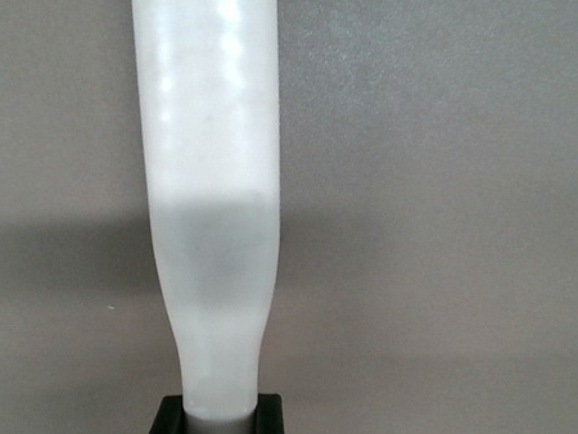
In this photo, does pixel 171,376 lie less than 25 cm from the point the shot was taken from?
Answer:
Yes
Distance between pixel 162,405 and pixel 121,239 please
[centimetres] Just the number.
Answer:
6.8
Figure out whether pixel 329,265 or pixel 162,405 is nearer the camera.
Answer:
pixel 162,405
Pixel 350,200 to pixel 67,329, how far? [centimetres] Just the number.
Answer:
12.2
